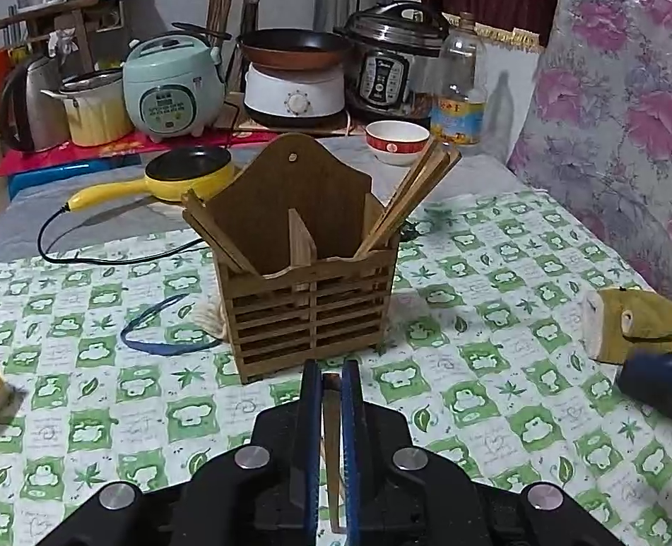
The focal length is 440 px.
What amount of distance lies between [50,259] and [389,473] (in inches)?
23.62

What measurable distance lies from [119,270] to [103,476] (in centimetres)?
28.3

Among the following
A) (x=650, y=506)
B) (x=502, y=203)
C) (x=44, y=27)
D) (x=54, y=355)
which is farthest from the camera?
(x=44, y=27)

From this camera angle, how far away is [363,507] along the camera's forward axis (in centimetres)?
7.2

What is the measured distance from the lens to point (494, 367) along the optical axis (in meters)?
0.398

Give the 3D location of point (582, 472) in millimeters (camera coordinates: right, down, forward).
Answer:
(207, 168, 295)

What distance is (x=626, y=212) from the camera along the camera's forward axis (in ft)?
1.997

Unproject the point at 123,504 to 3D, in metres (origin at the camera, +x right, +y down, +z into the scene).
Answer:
(-0.038, 0.042, 0.064)

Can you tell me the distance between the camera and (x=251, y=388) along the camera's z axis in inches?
14.69

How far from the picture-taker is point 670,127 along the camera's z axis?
1.570 feet

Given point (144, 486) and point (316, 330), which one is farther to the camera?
point (316, 330)

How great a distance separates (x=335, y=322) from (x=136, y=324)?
0.706 feet

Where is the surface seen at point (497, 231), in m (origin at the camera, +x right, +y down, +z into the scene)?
(0.233, -0.059, 0.594)

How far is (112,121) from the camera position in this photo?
82.1 centimetres

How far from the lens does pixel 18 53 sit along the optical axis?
1.422 metres

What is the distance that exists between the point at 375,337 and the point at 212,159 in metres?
0.451

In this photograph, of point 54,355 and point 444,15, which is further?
point 444,15

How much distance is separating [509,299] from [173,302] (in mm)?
378

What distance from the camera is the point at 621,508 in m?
0.263

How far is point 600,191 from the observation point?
65.5 cm

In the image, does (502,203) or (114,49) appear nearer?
(502,203)

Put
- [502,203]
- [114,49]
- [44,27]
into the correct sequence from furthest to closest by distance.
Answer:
[114,49], [44,27], [502,203]

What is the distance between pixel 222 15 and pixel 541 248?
212.1 cm
